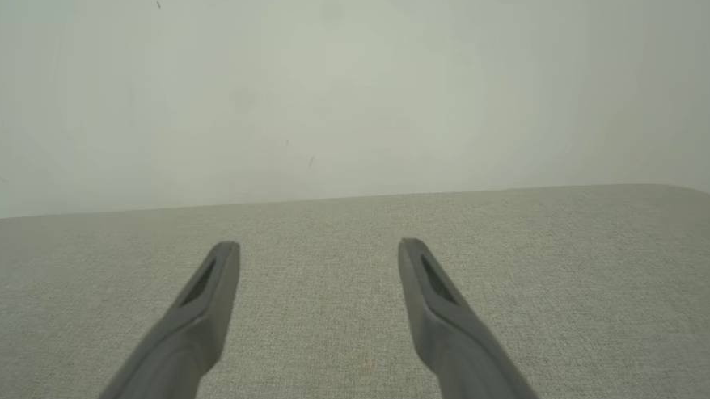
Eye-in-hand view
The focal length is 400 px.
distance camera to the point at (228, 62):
589 mm
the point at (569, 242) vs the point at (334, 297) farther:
the point at (569, 242)
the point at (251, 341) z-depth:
248 mm
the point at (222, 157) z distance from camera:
641 mm
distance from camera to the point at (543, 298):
271 mm
